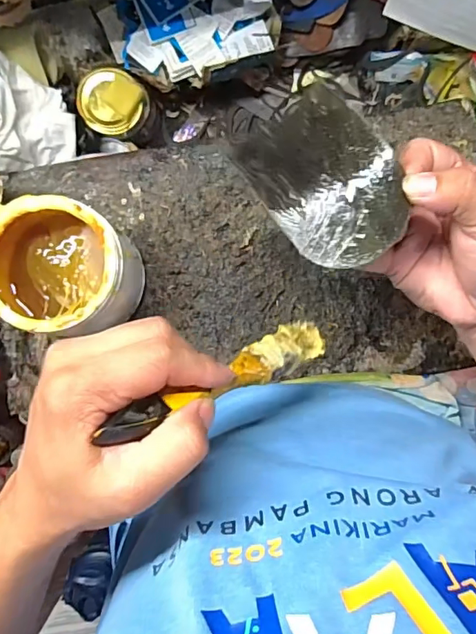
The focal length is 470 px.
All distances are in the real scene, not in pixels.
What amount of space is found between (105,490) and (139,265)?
244 millimetres

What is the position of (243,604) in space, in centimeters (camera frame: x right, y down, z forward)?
(0.4, 12.7, 21.8)

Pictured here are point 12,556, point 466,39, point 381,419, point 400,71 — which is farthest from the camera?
point 400,71

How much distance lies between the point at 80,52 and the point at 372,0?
1.577 feet

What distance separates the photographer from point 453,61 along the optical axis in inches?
32.54

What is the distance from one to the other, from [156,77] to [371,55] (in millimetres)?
396

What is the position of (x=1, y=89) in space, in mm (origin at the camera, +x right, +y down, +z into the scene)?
(-340, -334, 698)

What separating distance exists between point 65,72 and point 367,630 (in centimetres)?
84.1

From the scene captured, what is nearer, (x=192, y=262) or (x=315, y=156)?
(x=315, y=156)

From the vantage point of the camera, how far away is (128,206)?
452mm

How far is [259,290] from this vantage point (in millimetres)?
427

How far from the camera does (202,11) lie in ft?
2.447

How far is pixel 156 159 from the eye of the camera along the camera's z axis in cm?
45.4

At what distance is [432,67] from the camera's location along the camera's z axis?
0.832 metres

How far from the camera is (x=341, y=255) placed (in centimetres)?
26.0

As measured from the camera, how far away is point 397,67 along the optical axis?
0.834 m

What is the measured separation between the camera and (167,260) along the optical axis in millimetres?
441

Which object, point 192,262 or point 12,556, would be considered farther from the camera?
point 192,262

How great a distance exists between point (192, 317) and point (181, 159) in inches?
6.03

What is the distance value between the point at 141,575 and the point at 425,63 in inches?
35.16

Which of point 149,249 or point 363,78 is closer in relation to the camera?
point 149,249

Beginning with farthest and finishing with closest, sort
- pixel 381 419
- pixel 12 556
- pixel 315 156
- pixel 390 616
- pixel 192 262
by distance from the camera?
pixel 192 262, pixel 381 419, pixel 315 156, pixel 12 556, pixel 390 616

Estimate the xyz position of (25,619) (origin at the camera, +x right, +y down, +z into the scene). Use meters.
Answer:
(-0.120, 0.171, 0.287)
